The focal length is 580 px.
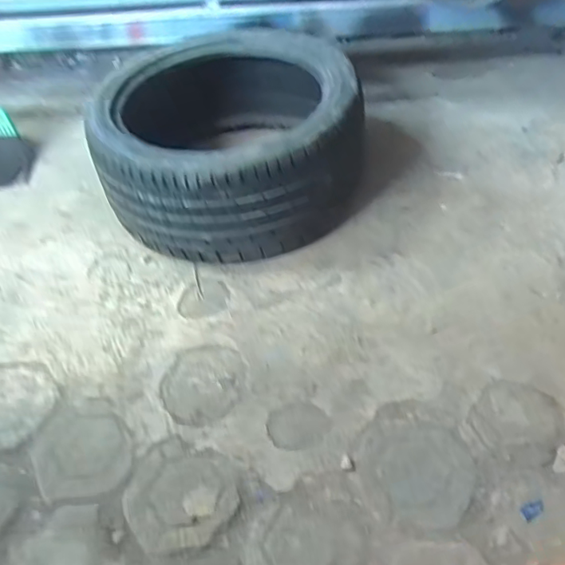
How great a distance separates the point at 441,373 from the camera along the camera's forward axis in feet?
3.436

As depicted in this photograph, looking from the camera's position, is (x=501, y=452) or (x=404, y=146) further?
(x=404, y=146)

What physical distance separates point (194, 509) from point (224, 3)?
1.225 m

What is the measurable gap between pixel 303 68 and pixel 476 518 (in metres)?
1.165

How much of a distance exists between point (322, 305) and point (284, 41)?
0.713 metres

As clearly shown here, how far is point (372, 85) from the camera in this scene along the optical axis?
1626mm

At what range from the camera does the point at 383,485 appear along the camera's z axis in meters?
0.911

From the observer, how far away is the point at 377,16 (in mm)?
1504

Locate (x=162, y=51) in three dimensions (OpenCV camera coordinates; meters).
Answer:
(-0.303, -0.582, 1.465)

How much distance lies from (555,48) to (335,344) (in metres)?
1.223

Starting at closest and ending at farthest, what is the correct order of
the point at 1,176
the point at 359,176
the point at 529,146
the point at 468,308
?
the point at 468,308
the point at 359,176
the point at 529,146
the point at 1,176

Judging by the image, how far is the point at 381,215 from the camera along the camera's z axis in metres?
1.333

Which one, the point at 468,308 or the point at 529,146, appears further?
the point at 529,146

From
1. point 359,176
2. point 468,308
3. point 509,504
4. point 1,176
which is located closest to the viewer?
point 509,504

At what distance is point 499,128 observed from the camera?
149.7 cm

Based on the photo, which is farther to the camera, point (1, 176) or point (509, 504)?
point (1, 176)

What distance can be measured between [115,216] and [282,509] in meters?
0.770

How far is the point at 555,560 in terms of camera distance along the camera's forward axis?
0.814 m

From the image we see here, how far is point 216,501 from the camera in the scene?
0.896m

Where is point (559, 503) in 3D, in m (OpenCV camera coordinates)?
(0.412, 0.329, 0.863)

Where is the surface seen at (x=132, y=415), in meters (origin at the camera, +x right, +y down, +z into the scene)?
(-0.263, 0.234, 1.022)

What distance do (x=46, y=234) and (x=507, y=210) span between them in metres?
1.079

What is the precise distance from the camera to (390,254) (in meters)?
1.265
